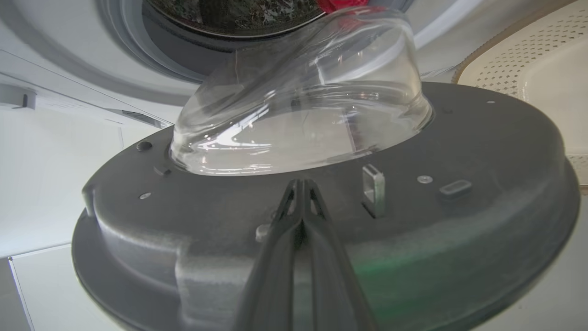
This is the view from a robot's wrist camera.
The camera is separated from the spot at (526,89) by 34.2 cm.
